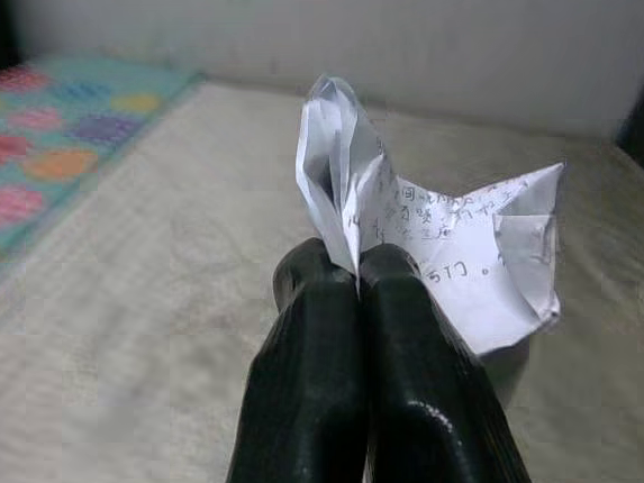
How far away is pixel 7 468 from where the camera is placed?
415mm

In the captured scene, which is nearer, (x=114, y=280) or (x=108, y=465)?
(x=108, y=465)

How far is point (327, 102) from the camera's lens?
0.10 m

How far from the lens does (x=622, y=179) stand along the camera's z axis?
109.1 centimetres

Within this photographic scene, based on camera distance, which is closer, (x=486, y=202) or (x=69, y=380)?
(x=486, y=202)

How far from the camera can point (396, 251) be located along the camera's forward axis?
9.3 cm

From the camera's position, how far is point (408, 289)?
0.244ft

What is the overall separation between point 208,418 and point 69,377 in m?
0.16

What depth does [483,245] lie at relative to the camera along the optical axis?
0.421 ft

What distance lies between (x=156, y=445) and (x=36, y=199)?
499 mm

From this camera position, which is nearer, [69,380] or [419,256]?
[419,256]

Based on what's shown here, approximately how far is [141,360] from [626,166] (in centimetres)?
119.3

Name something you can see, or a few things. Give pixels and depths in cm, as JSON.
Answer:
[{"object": "crumpled white paper", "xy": [426, 234], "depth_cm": 13.4}]

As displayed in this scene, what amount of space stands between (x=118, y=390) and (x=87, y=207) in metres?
0.37

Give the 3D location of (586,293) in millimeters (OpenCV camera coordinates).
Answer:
(417, 83, 736)

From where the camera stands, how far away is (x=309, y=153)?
0.10 meters

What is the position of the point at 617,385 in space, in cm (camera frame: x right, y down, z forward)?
(37.3, 18.3, 59.0)

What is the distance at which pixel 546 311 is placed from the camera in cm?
12.2
